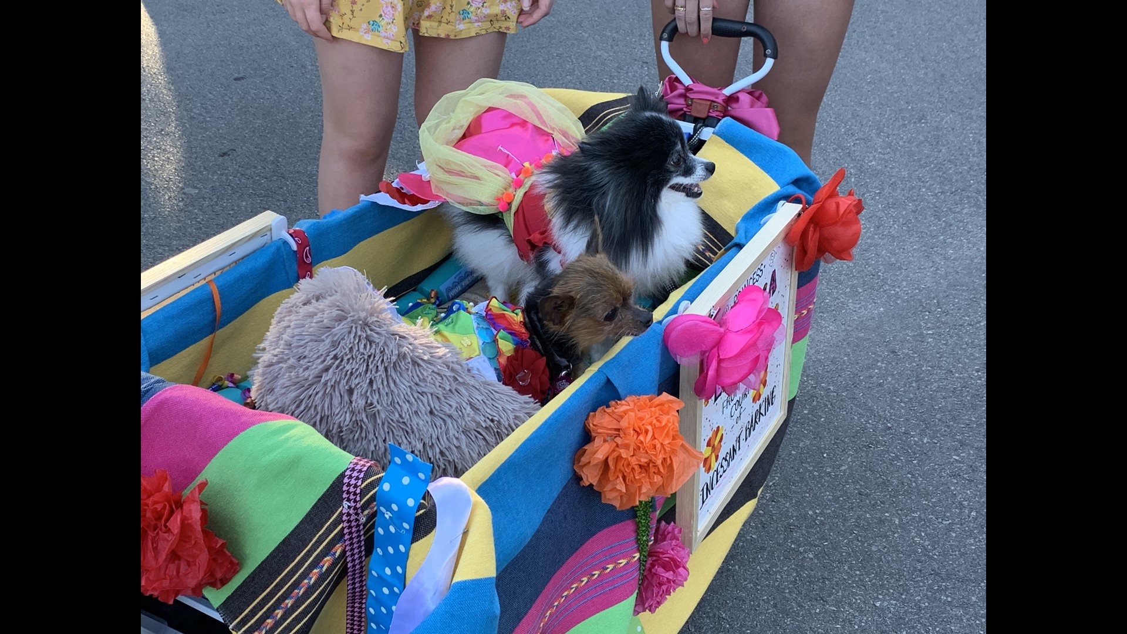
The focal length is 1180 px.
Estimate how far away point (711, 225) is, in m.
1.745
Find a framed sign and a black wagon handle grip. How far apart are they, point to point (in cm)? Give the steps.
Framed sign: pixel (747, 406), depth ~ 167.4 cm
Black wagon handle grip: pixel (732, 31), depth ~ 183.1 cm
Difference across the image ~ 56.8 cm
Depth difference = 183.1 - 167.4 = 15.7 cm
Distance = sqrt(difference across the image**2 + depth difference**2) = sqrt(56.8**2 + 15.7**2) = 58.9 cm
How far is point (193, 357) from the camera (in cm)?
149.1
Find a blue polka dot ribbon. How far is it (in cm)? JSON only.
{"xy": [392, 533], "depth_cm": 115.0}
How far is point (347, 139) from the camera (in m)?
1.885
